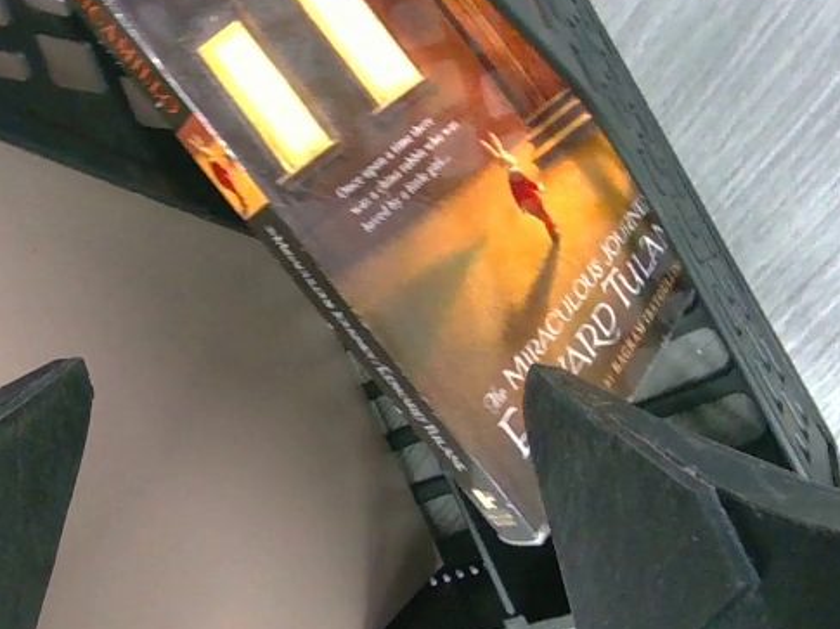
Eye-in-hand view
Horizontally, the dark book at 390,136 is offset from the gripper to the right.
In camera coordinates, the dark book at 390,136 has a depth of 7 inches.
